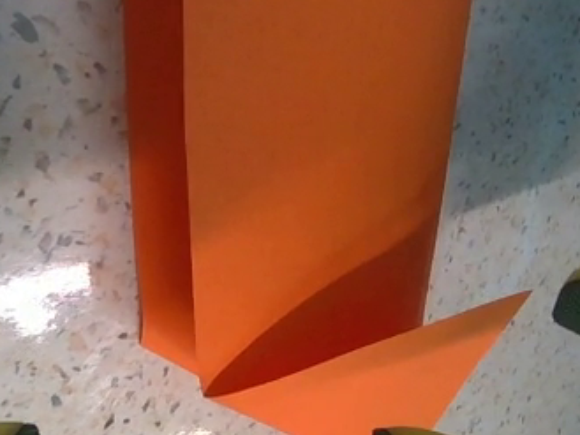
> Which object, the surface at x=455, y=420 or the surface at x=2, y=157, has more distance to the camera?
The surface at x=455, y=420
> Checking: how far is the surface at x=2, y=157 from the surface at x=22, y=300?
2.6 cm
> So how far away from us is the surface at x=214, y=335 in this picture?
12.8 cm
